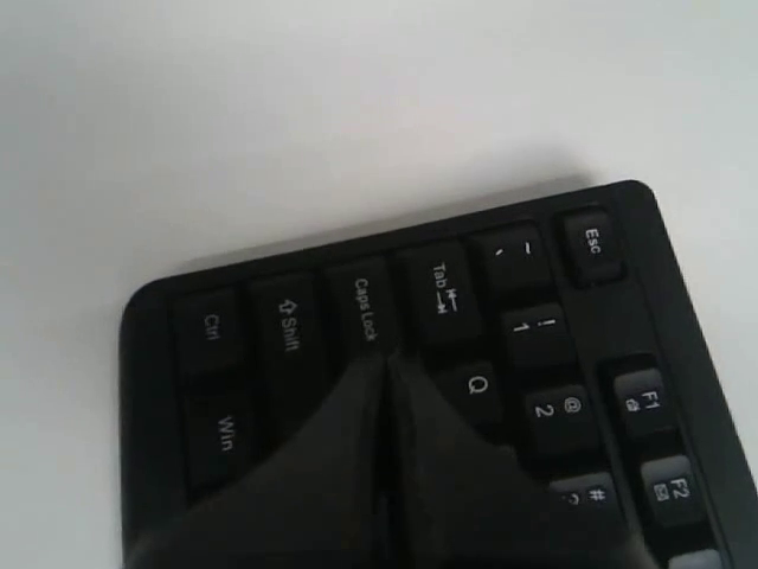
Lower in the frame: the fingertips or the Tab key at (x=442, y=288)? In the frame, the fingertips appear lower than the Tab key at (x=442, y=288).
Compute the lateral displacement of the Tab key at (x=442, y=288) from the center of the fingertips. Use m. Around 0.015 m right.
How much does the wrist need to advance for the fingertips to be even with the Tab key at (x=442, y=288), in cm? Roughly 3.0 cm.
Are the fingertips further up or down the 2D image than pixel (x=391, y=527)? In the 2D image, the fingertips appear further up.
